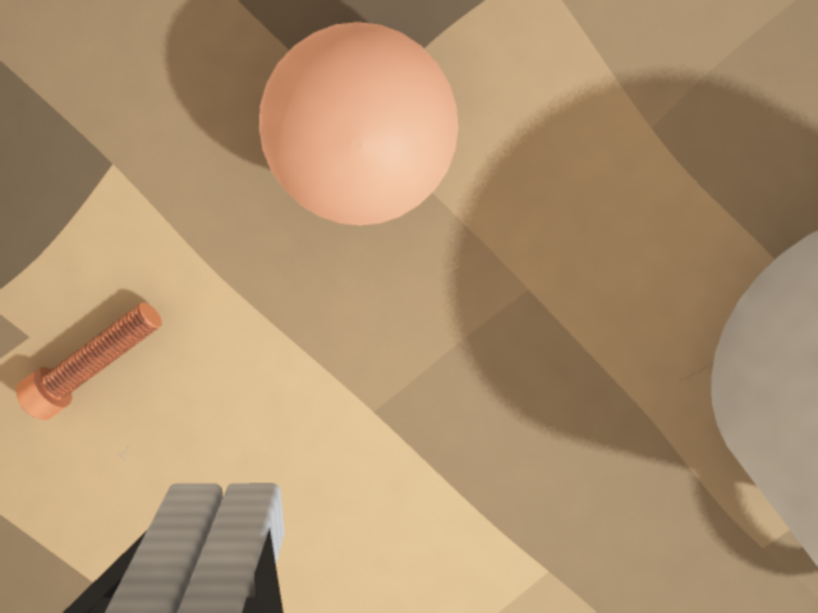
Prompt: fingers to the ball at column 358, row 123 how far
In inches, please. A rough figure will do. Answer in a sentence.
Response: Distance from the claw tips to the ball at column 358, row 123 is estimated at 3 in.

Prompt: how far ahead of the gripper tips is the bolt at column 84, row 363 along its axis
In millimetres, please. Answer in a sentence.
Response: To be level with the bolt at column 84, row 363, the gripper must still advance 86 mm.

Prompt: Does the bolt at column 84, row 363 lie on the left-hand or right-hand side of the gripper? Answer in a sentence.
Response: With respect to the fingers, the bolt at column 84, row 363 is located on the left.

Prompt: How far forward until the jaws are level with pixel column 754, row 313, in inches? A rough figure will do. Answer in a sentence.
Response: Moving straight along its axis, the tool tip reaches the level of pixel column 754, row 313 after 4 in.

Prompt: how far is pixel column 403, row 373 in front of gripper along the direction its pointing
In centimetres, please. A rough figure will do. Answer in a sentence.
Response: The along-axis distance from the fingertips to pixel column 403, row 373 works out to 10 cm.

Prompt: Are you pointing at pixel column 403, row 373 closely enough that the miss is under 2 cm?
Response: no

